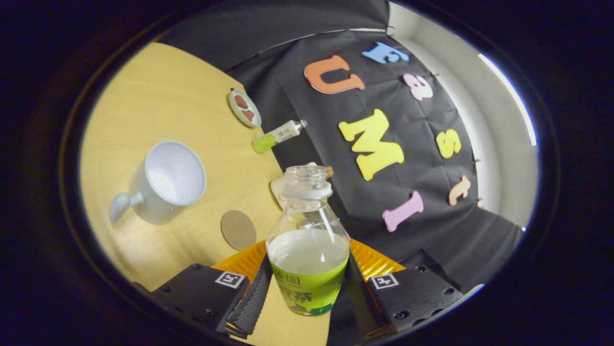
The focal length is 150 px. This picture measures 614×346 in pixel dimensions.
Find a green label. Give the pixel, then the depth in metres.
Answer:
(310, 289), 0.084 metres

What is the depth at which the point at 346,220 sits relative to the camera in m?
0.78

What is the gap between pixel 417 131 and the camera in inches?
27.48

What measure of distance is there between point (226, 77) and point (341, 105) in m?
0.64

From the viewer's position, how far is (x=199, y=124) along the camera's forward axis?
299 mm

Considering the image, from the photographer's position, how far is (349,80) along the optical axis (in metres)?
0.65

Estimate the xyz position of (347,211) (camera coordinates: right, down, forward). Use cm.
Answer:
(18.6, 21.1, 77.2)

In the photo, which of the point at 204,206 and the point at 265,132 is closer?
the point at 204,206

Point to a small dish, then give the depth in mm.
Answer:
(244, 108), 542 mm

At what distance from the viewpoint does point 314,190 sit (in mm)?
99

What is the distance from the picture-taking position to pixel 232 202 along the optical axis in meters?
0.33

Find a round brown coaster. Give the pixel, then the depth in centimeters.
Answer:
(238,229), 29.5 centimeters

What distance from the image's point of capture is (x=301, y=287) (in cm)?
8.4

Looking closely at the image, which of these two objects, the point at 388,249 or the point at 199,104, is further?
the point at 388,249

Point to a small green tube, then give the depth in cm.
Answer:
(277, 137), 49.9 cm

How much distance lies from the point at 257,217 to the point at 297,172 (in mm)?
352

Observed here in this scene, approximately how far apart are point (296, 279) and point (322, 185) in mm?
80

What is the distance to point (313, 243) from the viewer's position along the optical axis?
0.09m

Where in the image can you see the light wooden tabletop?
(158, 96)

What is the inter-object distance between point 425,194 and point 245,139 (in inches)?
40.40

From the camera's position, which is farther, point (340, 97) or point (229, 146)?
point (340, 97)

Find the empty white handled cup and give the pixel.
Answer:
(166, 179)

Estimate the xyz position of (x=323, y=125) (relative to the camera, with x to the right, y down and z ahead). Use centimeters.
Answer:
(5.6, -27.5, 70.0)
